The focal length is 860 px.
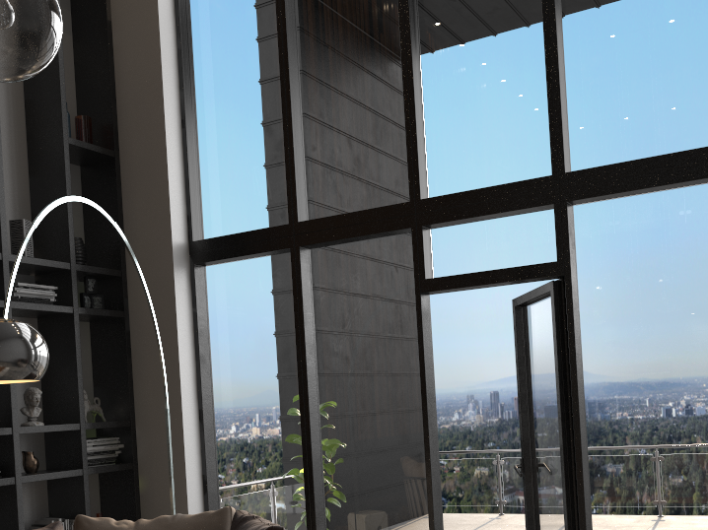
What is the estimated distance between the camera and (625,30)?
15.6 feet

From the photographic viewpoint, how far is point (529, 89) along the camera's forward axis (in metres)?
5.00

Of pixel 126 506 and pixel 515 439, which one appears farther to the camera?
pixel 515 439

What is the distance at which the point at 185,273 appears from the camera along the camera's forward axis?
5.92m

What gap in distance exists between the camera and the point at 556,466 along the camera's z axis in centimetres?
486

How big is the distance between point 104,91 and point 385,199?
2222 mm

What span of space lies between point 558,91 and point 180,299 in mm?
2730

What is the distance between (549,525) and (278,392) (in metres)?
1.93

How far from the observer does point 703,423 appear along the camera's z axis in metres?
4.30

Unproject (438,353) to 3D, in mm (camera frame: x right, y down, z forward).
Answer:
(2306, 2402, 23499)

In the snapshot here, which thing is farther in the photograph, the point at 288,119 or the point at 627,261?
the point at 288,119

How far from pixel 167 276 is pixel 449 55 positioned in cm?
228

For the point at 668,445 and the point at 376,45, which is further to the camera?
the point at 376,45

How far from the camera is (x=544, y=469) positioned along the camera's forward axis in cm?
508

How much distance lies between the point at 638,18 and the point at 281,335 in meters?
2.77

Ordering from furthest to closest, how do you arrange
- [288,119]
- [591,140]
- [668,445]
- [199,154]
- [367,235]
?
1. [199,154]
2. [288,119]
3. [367,235]
4. [591,140]
5. [668,445]

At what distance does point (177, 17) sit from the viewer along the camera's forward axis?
20.4 feet

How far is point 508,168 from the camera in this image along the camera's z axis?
16.4 ft

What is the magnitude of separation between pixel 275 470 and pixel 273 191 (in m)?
1.83

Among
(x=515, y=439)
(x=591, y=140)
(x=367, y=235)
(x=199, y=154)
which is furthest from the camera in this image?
(x=515, y=439)

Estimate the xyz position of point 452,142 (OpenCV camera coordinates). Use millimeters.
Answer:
(574, -703, 5198)

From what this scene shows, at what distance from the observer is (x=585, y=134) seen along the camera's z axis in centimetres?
480

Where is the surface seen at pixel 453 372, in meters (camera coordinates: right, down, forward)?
(2.70, 2.92, 23.32)
